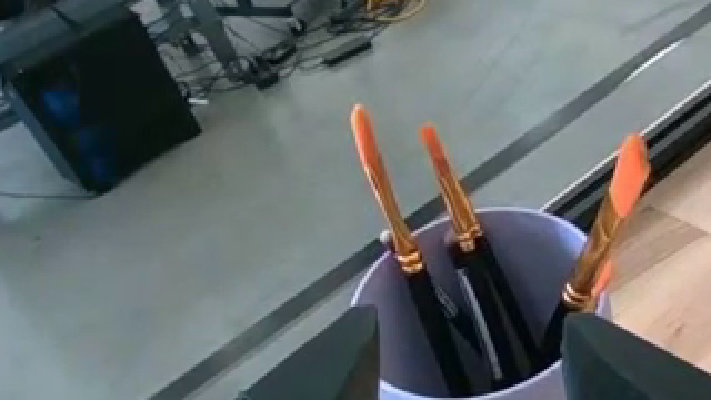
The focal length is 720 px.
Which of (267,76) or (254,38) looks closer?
(267,76)

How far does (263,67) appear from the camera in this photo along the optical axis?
286.4 cm

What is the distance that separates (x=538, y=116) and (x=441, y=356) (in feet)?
6.140

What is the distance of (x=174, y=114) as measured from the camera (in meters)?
2.583

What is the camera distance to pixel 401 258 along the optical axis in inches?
9.00

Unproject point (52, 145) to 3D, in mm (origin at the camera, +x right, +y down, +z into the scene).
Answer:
(-985, -176, 2423)

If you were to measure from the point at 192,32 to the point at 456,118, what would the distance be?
1.272 meters

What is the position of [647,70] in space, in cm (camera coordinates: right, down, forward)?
(83.7, -37.2, 200.9)

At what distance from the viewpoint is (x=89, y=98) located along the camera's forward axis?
2416 mm

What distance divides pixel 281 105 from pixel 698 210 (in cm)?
231.2

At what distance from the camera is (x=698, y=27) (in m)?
2.093

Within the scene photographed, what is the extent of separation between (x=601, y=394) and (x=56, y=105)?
2511mm

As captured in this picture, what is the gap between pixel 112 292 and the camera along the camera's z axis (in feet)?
6.796

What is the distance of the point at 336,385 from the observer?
7.9cm

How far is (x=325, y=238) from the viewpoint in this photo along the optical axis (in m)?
1.925

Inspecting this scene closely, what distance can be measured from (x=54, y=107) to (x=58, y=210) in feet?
1.288

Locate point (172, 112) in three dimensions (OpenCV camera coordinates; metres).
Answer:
(-0.636, -0.306, 2.575)

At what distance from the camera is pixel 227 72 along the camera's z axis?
114.01 inches

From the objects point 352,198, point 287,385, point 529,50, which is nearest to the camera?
point 287,385

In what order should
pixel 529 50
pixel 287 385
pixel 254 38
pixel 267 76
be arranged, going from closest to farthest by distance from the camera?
pixel 287 385
pixel 529 50
pixel 267 76
pixel 254 38

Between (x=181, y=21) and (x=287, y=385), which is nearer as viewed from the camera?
(x=287, y=385)

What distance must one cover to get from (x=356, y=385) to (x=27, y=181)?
3.033 metres

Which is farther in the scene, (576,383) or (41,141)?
(41,141)
